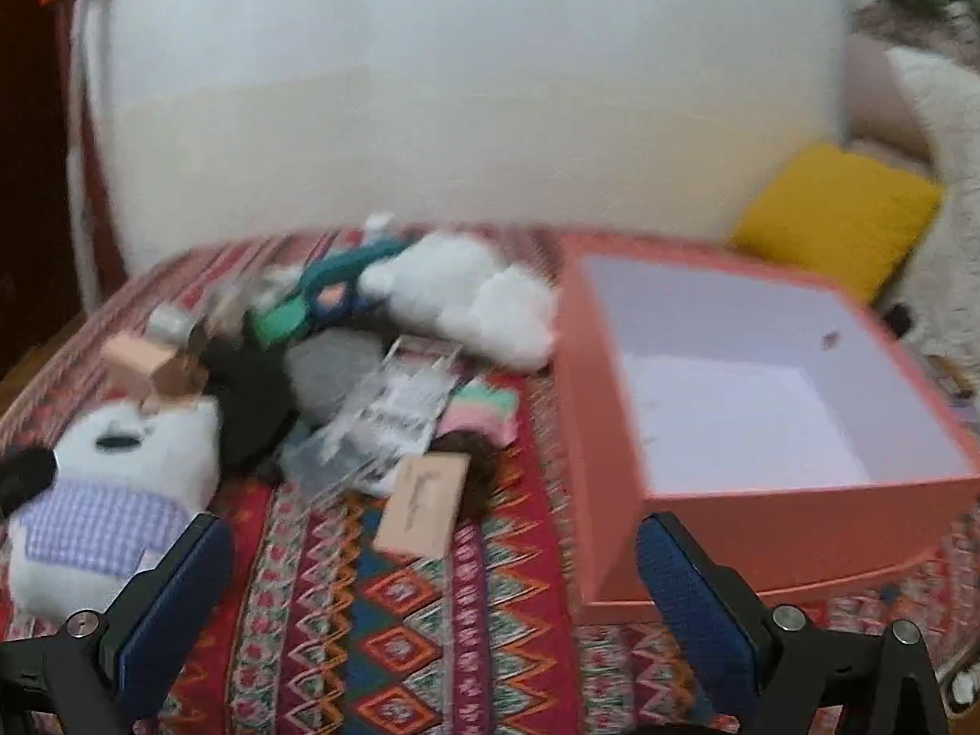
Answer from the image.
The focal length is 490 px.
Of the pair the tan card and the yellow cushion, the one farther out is the yellow cushion.
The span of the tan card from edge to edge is 0.050 m.
